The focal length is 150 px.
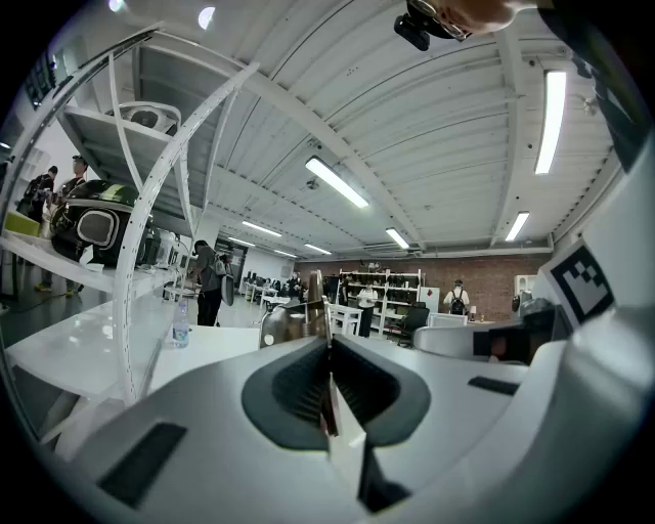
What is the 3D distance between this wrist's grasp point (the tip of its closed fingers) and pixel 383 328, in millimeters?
4621

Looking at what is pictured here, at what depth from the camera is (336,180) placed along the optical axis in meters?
1.899

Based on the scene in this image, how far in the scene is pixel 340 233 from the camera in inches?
177.34

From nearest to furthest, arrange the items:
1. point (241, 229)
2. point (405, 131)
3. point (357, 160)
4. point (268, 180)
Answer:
point (405, 131)
point (357, 160)
point (268, 180)
point (241, 229)

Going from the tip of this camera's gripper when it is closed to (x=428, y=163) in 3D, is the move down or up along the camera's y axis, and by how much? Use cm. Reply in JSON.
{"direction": "up", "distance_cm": 135.3}

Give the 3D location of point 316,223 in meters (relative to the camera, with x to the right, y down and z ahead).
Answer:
(-0.301, -1.006, 3.987)

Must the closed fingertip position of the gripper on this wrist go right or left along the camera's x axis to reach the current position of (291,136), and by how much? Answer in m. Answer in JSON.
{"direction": "left", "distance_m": 0.477}

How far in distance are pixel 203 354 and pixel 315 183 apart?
7.038ft

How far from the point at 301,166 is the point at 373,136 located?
3.789 feet

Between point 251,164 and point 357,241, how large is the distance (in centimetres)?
365.7

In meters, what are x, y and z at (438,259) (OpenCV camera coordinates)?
(3.233, -0.068, 3.976)

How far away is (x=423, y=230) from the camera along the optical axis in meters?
3.490

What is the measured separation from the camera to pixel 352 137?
1537 millimetres

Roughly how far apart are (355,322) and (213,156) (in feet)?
11.237

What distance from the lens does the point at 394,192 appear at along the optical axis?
7.881 feet

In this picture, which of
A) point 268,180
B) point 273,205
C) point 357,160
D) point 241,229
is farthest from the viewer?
point 241,229

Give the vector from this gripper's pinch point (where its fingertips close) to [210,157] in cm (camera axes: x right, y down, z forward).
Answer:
(-81.5, -77.2, 67.5)

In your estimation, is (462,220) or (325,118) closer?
(325,118)

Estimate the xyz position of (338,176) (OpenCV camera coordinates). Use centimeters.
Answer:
(12.8, -109.3, 182.9)

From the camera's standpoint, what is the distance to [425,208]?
8.525 feet

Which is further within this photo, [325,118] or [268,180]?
[268,180]

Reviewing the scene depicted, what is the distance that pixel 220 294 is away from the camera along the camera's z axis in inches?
75.14

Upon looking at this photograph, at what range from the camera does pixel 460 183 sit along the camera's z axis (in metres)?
1.755

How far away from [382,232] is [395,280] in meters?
1.463

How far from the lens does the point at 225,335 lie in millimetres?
708

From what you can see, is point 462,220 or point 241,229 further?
point 241,229

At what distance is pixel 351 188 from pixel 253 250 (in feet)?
12.628
